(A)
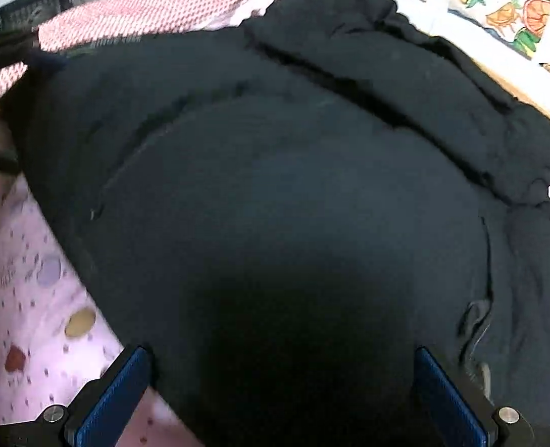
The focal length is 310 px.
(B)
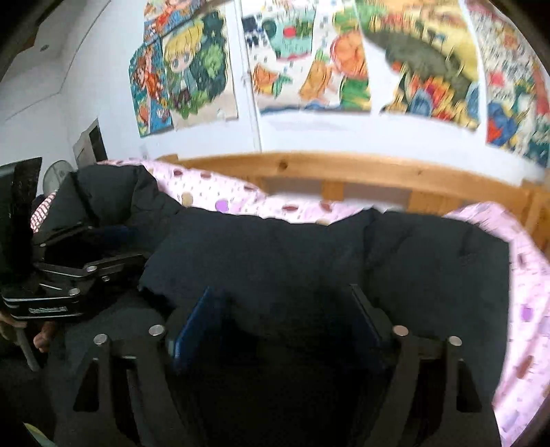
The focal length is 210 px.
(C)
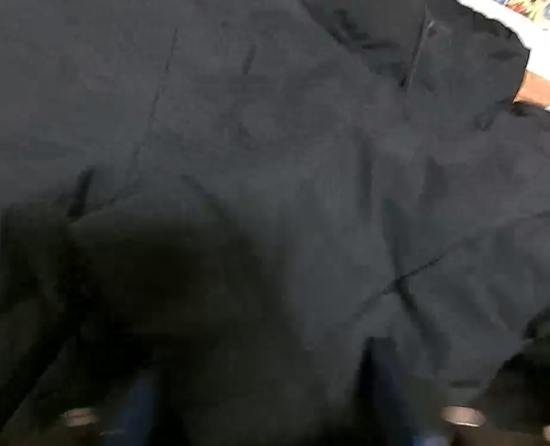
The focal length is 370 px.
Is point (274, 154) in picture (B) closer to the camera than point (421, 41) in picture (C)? no
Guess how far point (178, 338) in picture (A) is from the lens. 10.9 cm
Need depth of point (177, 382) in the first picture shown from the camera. 10.3 cm
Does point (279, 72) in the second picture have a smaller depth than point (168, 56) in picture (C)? no
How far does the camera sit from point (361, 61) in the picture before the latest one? 29.6 cm
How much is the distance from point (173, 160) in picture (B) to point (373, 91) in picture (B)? 59.4 cm
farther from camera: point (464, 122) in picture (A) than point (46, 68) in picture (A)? yes
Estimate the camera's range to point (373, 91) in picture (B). 32.6 cm
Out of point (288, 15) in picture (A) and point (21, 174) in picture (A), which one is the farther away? point (288, 15) in picture (A)
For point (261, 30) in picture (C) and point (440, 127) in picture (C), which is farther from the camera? point (440, 127) in picture (C)
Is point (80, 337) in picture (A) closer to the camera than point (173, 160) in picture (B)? yes
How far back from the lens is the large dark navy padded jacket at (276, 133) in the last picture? 16.7 cm
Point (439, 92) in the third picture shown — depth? 26.8 cm
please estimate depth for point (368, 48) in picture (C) 24.5 cm
